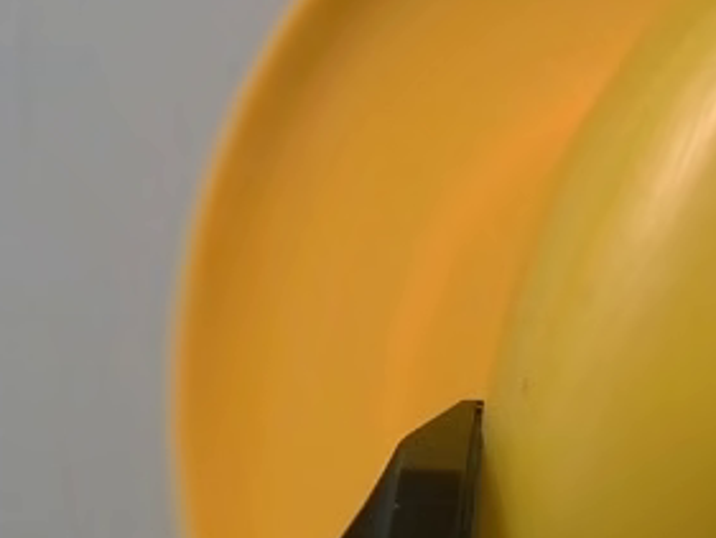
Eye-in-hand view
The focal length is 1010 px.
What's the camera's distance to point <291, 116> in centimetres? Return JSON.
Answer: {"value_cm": 17.5}
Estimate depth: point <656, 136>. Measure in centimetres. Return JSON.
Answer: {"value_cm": 10.2}
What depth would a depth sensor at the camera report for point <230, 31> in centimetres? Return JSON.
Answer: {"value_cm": 19.6}
